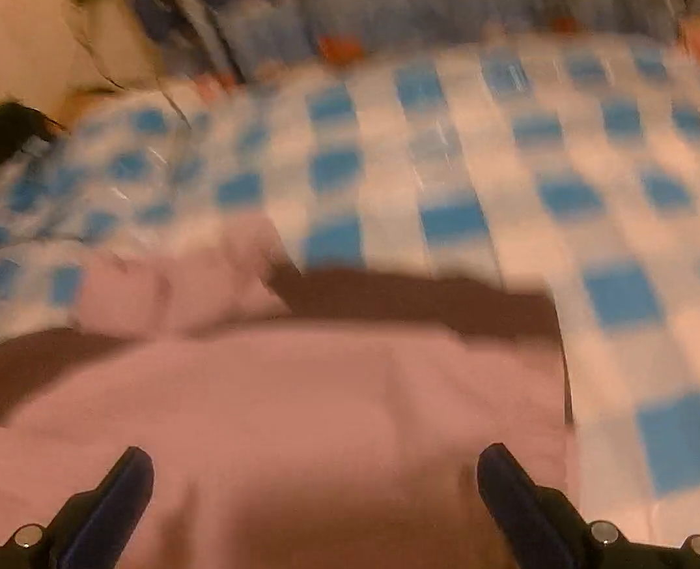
Query: Give the depth of the point at (155, 73) relative to the camera. In centimeters, please. Just the number.
Result: 78.2
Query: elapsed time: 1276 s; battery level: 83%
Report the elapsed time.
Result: The elapsed time is 1276 s.
Query: Who's farther from the camera here, the point at (391, 274) or the point at (15, 90)?
Result: point at (15, 90)
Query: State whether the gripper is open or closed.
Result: Open
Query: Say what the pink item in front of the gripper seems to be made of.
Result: It seems to be made of soft fabric.
Query: Could you figure out which of the glossy blue-and-white checked plastic sheet at (637, 229) and the point at (566, 55) is farther away?
Result: point at (566, 55)
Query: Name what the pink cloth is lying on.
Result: A blue-and-white checked sheet
